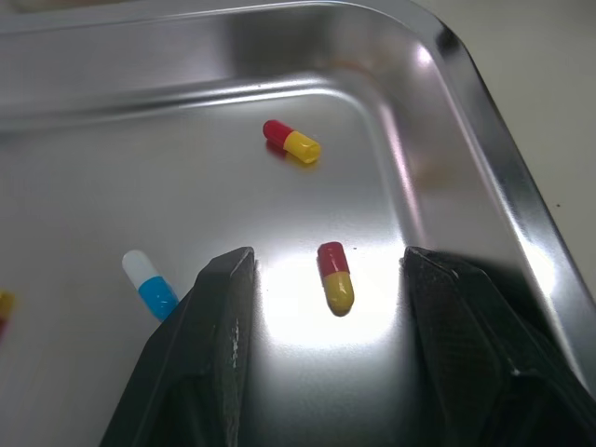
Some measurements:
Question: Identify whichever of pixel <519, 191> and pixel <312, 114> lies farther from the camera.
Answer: pixel <312, 114>

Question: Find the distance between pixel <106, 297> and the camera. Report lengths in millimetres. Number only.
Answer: 106

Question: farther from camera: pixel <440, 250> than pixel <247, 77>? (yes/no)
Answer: no

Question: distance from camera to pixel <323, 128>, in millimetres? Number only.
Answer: 131

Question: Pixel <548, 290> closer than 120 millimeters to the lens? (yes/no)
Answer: yes

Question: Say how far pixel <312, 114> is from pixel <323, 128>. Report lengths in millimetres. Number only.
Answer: 8

